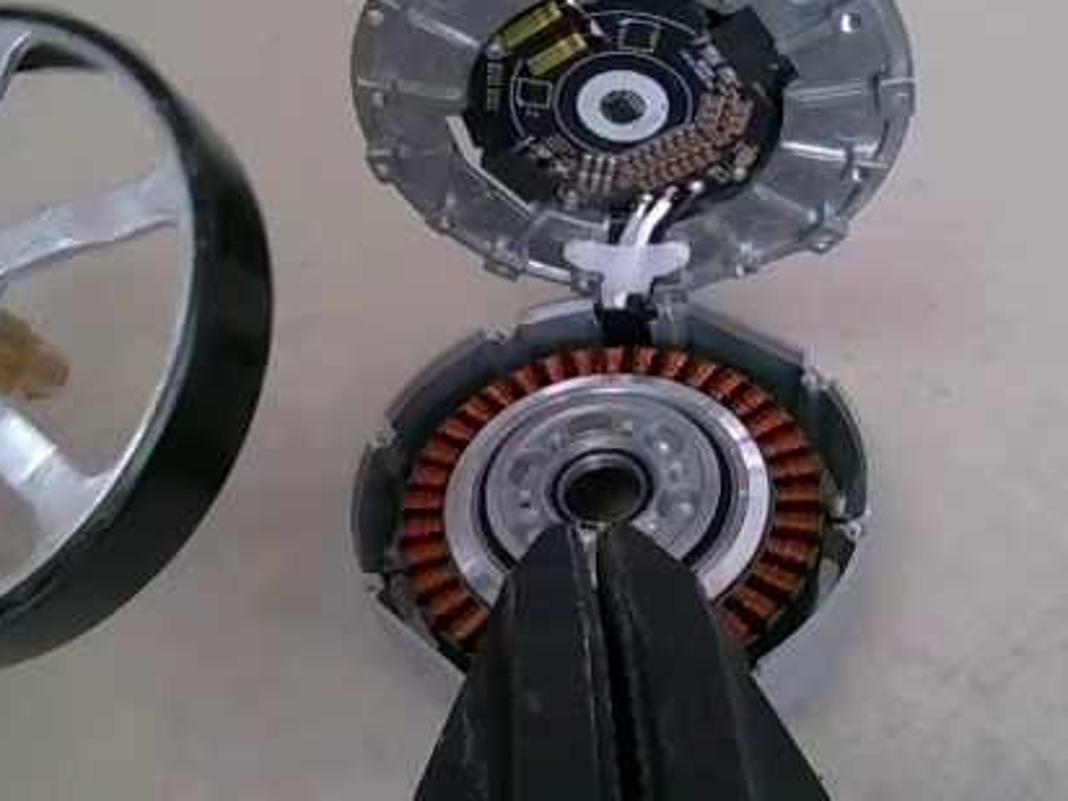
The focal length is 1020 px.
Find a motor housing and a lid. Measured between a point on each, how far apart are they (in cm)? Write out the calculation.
Motor housing: at (610, 486), depth ≈ 18.2 cm
Lid: at (631, 66), depth ≈ 16.3 cm
Offset across the image ≈ 6.9 cm
Depth offset = 18.2 - 16.3 = 1.9 cm
Total distance = √(offset across the image² + depth offset²) = √(6.9² + 1.9²) = 7.2 cm
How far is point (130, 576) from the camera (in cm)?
10.2
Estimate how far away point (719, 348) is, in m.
0.200
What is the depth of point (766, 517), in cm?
17.0
